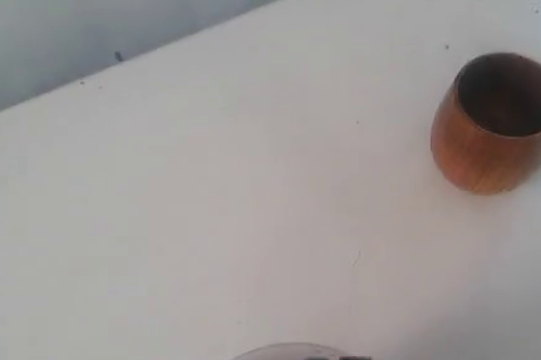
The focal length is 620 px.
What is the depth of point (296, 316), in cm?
39.2
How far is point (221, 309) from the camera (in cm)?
39.4
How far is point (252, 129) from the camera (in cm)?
45.8
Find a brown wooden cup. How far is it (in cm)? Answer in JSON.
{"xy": [500, 112], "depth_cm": 40.5}
